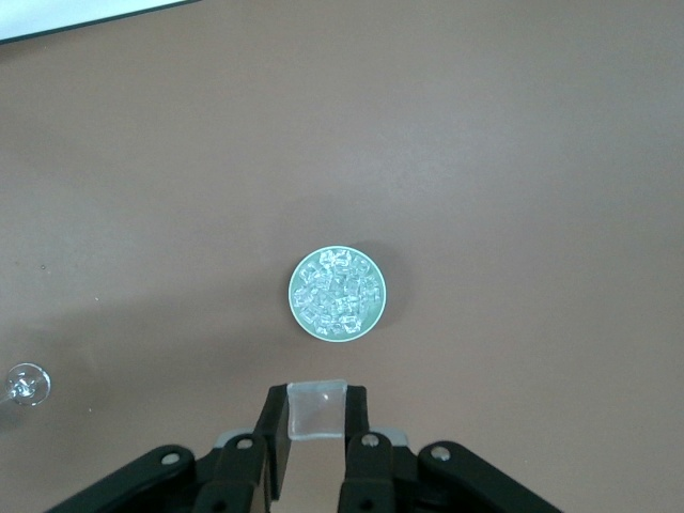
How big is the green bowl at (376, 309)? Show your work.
Physical span ≈ 13.4 cm
Opposite edges: (289, 293), (385, 293)
Apparent span = 385 − 289 = 96 px
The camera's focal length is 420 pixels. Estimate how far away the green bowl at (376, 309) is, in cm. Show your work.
Distance = focal length × physical span ÷ apparent span = 420 × 13.4 ÷ 96 = 58.6 cm
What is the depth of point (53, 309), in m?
0.633
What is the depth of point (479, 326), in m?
0.622
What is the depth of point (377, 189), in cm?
60.5
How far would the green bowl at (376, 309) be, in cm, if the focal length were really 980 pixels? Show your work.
Distance = focal length × physical span ÷ apparent span = 980 × 13.4 ÷ 96 = 136.8 cm
